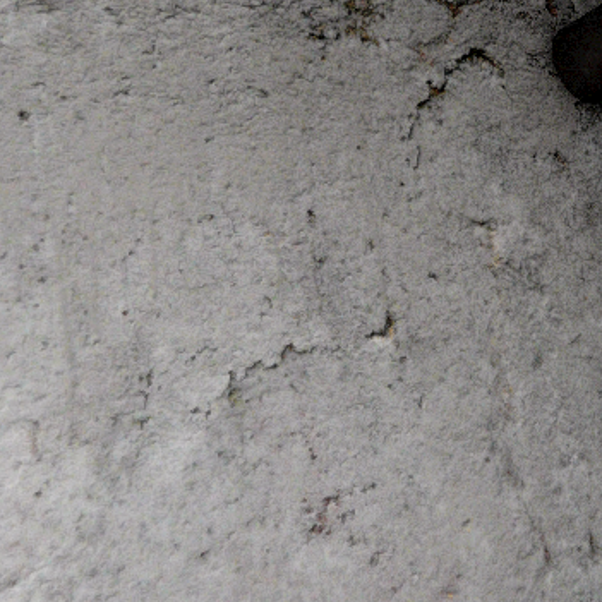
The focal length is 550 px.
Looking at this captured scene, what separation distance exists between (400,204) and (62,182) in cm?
180

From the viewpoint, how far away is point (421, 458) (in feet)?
9.58

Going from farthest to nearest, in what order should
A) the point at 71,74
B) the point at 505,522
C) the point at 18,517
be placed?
the point at 505,522 > the point at 71,74 > the point at 18,517

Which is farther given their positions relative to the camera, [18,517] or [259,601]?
[259,601]

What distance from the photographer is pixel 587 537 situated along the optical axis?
3409 mm

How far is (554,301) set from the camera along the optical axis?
3602mm

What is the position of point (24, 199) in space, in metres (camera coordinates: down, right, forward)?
(-0.42, -1.15, 2.11)

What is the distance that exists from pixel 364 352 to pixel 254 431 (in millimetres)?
710

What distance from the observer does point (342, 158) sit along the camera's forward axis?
2.96 meters

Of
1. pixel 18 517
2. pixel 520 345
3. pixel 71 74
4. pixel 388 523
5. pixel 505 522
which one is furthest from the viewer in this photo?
pixel 520 345

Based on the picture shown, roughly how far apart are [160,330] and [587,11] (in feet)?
13.3

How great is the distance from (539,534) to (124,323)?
2485 mm

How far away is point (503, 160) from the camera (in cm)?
359

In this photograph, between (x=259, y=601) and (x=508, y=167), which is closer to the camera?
(x=259, y=601)

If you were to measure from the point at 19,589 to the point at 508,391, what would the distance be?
2596 millimetres

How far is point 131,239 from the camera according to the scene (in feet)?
7.59

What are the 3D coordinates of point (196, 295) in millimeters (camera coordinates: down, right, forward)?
(-29, -481, 2433)

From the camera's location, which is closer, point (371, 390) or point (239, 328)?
point (239, 328)

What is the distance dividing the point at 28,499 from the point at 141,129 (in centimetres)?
162

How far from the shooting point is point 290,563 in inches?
97.9

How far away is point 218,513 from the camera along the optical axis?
7.71 ft

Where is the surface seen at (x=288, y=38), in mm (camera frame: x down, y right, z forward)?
(-1427, -75, 2906)

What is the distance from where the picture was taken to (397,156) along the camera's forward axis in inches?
124
